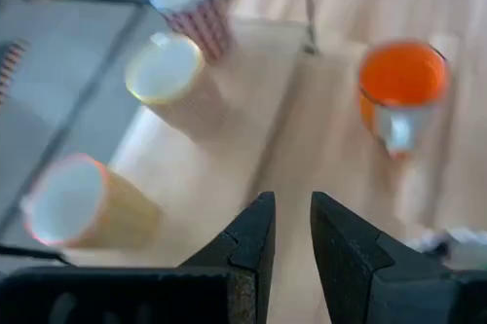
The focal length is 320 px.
Query: How long is it, the yellow-rimmed cup seen at <169, 81> in centimeters? Number only.
Result: 11.9
Query: At what distance from the camera does the yellow-rimmed cup seen at <169, 81> appear in centimeters? Number only.
Result: 32.7
Query: Set the gripper width for the yellow-rimmed cup seen at <169, 81>: how wide is it in centimeters? Number only.
Result: 7.7
Query: How wide does the orange-rimmed cup seen at <403, 70> measure in centimeters? Number only.
Result: 8.3
Query: What's the as-the-crow-flies distance from the yellow-rimmed cup seen at <169, 81> to the orange-rimmed cup seen at <403, 70> in centimeters? Number only.
Result: 25.2
Query: distance from camera to the orange-rimmed cup seen at <403, 70> in centimeters? Number only.
Result: 34.5
